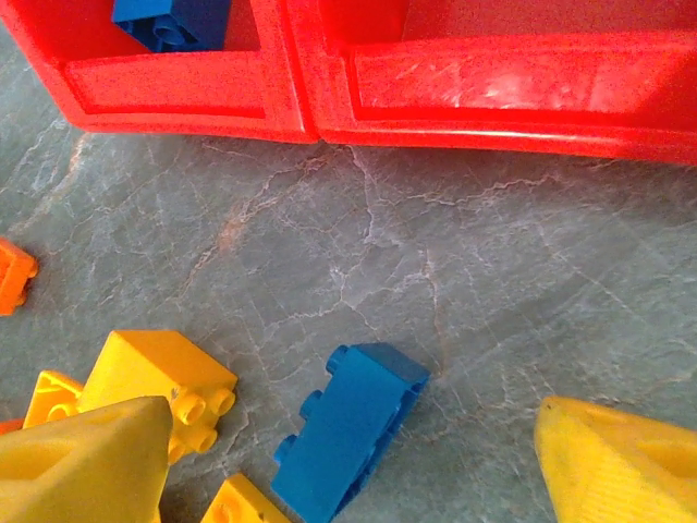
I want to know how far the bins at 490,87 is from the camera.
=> 10.6 centimeters.
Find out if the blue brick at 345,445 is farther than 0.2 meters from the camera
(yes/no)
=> no
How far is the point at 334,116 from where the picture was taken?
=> Depth: 12.6 centimeters.
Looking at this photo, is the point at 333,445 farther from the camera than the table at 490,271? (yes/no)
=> no
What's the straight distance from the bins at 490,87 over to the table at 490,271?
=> Estimated: 5.7 centimeters.
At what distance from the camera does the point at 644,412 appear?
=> Somewhere near 11.6 centimeters.
